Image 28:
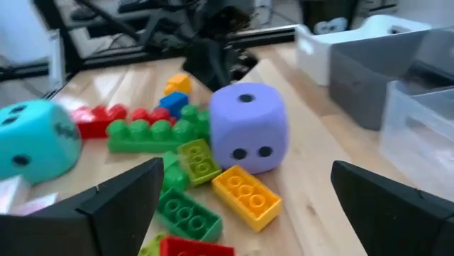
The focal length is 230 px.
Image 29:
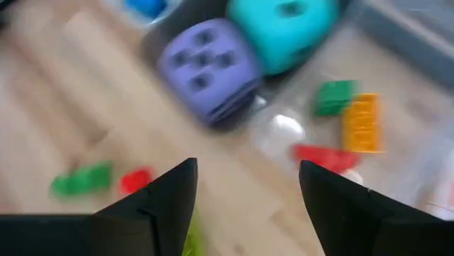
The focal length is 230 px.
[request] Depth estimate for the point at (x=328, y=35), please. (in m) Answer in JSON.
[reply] {"estimate_m": 0.24}
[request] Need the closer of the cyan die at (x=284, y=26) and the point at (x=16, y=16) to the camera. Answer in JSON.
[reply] {"estimate": "cyan die at (x=284, y=26)"}
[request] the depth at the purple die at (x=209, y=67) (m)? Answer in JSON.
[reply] {"estimate_m": 0.22}
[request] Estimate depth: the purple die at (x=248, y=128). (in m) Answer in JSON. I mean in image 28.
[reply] {"estimate_m": 0.23}
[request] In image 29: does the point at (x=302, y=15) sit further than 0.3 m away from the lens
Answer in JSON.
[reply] {"estimate": false}
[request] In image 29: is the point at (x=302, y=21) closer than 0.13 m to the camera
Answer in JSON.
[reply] {"estimate": false}
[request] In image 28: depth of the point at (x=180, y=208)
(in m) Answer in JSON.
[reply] {"estimate_m": 0.22}
